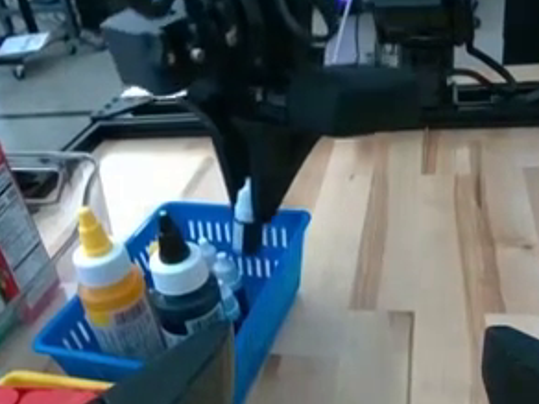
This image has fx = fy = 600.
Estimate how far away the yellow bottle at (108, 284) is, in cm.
30.0
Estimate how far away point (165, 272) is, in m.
0.289
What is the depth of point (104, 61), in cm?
381.6
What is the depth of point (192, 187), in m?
0.566
